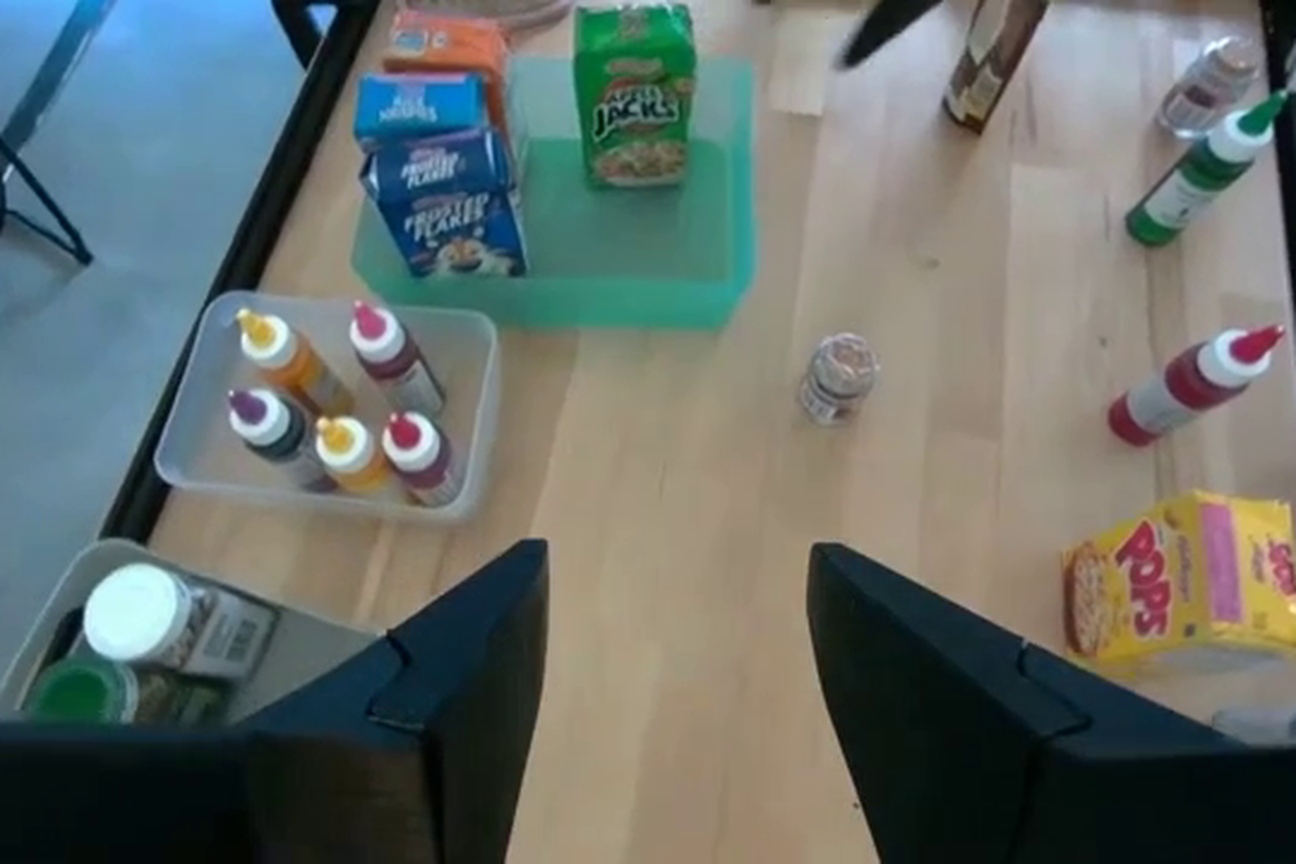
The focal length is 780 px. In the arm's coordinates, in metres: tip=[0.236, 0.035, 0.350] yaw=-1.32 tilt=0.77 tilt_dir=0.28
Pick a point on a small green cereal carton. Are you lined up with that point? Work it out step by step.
Small green cereal carton: pixel (637, 58)
Going straight down, the gripper lands at: (642, 734)
Offset right in the picture ≈ 0.002 m
Offset up in the picture ≈ 0.377 m
Picture right, in the arm's axes = (cos(yaw), sin(yaw)) = (cos(-1.32), sin(-1.32)) = (0.248, -0.969)
Picture up, in the arm's axes = (-sin(yaw), cos(yaw)) = (0.969, 0.248)
Move = offset right · picture right + offset up · picture up = 0.002 · (0.248, -0.969) + 0.377 · (0.969, 0.248) = (0.366, 0.092) m
Target = tip + move = (0.236, 0.035) + (0.366, 0.092) = (0.602, 0.127) m
Length of the move = √(0.366² + 0.092²) = 0.377 m
Lined up (within 0.02 m)? 0.377 ≥ 0.02, so no
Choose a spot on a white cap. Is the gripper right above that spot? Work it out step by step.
White cap: pixel (142, 603)
Going straight down, the gripper lands at: (642, 734)
Offset right in the picture ≈ -0.239 m
Offset up in the picture ≈ 0.052 m
Picture right, in the arm's axes = (cos(yaw), sin(yaw)) = (cos(-1.32), sin(-1.32)) = (0.248, -0.969)
Picture up, in the arm's axes = (-sin(yaw), cos(yaw)) = (0.969, 0.248)
Move = offset right · picture right + offset up · picture up = -0.239 · (0.248, -0.969) + 0.052 · (0.969, 0.248) = (-0.009, 0.244) m
Target = tip + move = (0.236, 0.035) + (-0.009, 0.244) = (0.227, 0.279) m
Length of the move = √((-0.009)² + 0.244²) = 0.244 m
Lined up (within 0.02 m)? 0.244 ≥ 0.02, so no
